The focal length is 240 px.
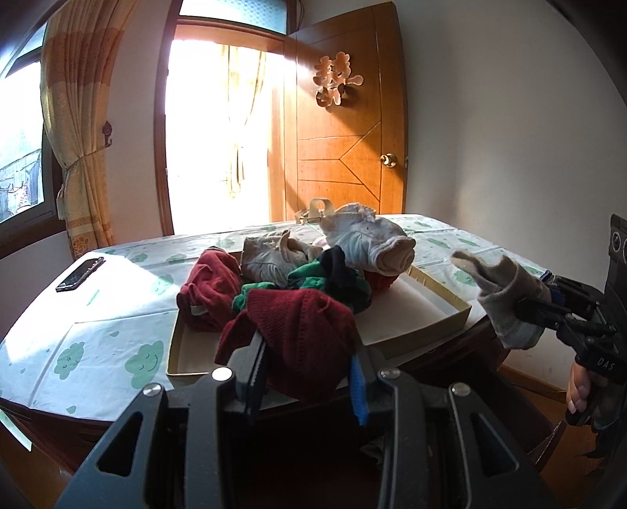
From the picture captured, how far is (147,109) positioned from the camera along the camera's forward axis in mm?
770

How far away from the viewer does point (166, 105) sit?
83.1 cm

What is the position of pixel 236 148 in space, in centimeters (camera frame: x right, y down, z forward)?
(-85.1, -142.9, 255.3)

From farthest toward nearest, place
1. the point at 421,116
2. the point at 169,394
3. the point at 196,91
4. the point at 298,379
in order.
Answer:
the point at 196,91, the point at 421,116, the point at 298,379, the point at 169,394

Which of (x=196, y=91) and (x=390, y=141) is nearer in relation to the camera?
(x=390, y=141)

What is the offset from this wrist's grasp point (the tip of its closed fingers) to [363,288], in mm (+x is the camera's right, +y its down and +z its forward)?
(58, -13, 108)

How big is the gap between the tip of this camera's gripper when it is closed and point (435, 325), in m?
0.14

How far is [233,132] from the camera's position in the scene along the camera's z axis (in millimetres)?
2415

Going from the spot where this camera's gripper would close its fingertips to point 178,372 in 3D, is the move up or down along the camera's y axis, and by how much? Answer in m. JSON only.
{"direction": "down", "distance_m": 0.055}

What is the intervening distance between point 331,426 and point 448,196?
105.4 cm

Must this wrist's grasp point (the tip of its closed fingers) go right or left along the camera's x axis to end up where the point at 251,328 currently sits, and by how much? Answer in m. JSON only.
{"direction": "left", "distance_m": 0.025}

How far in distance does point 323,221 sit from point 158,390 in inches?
11.05

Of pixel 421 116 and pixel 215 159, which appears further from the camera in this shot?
pixel 215 159

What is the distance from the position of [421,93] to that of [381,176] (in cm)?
47.9

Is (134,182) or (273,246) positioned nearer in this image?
(273,246)

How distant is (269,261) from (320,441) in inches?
8.85

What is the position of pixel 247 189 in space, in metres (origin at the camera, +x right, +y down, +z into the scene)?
(-0.752, -0.975, 2.833)

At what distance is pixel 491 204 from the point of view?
2.503 ft

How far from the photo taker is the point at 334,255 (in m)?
0.24

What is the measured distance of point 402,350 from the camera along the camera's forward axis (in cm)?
20.2

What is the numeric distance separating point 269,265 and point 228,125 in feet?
9.07

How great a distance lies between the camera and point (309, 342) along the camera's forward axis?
9.4 cm

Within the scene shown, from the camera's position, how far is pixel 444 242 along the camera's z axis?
0.53 meters

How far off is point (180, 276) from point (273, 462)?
0.33m

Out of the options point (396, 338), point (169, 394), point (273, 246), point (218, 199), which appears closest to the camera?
point (169, 394)

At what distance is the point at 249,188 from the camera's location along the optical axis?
2.82m

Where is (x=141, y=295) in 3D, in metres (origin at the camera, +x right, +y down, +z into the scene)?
(-0.254, 0.043, 0.303)
